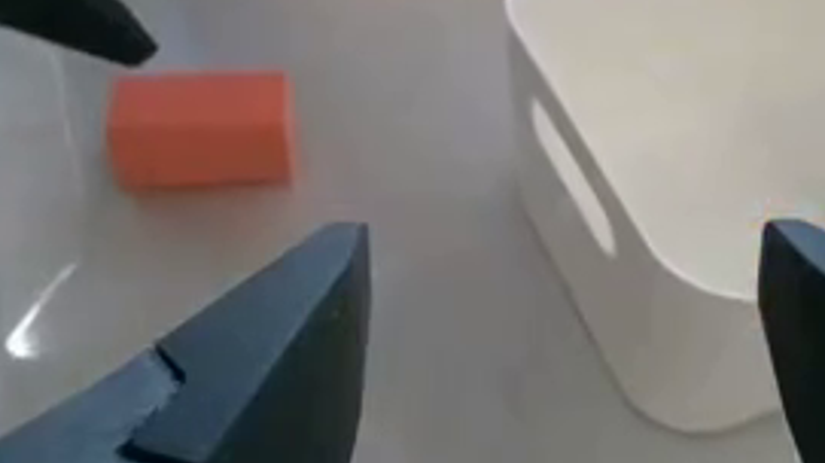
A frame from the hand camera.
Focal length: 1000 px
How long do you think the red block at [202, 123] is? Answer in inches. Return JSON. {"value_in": 2.4}
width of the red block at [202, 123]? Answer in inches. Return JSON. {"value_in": 1.5}
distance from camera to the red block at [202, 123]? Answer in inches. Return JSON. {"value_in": 13.1}
